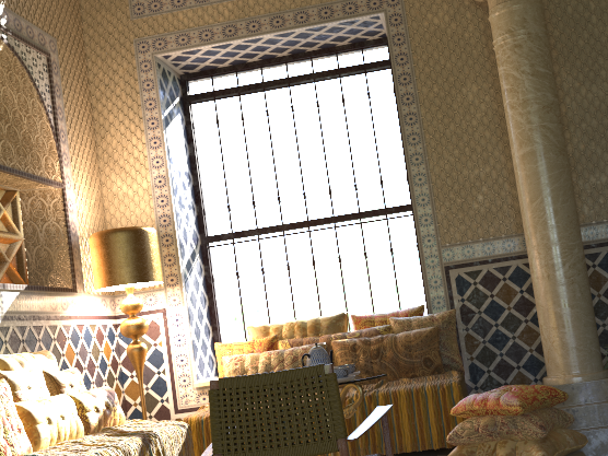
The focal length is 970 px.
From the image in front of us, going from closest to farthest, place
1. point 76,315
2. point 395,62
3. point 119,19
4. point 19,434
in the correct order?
1. point 19,434
2. point 76,315
3. point 395,62
4. point 119,19

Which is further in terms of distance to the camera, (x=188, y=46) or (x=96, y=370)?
(x=188, y=46)

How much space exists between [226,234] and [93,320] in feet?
7.32

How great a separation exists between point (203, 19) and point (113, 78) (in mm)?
1312

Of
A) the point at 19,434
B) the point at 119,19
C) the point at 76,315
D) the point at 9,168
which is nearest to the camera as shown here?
the point at 19,434

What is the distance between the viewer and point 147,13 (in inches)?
465

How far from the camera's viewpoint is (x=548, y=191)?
981 cm

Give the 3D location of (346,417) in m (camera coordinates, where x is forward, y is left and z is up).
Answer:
(7.59, -0.33, -1.49)

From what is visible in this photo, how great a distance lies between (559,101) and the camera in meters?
10.8

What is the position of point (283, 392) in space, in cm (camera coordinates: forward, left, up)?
(459, 9, -78)

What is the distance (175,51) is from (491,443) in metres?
6.12

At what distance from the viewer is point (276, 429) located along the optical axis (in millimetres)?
4619

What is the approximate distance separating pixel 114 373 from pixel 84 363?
0.78m

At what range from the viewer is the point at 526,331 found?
10.6 metres

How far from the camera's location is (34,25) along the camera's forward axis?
10.6 m

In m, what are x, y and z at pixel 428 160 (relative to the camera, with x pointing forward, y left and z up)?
(11.01, -1.42, 0.77)

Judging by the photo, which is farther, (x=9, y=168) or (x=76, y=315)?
(x=76, y=315)

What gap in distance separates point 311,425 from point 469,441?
13.9 ft

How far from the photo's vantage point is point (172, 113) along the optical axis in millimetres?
12105

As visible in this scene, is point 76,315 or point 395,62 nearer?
point 76,315

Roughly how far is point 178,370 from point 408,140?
377 cm

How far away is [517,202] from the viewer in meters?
10.8

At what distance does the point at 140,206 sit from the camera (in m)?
11.6
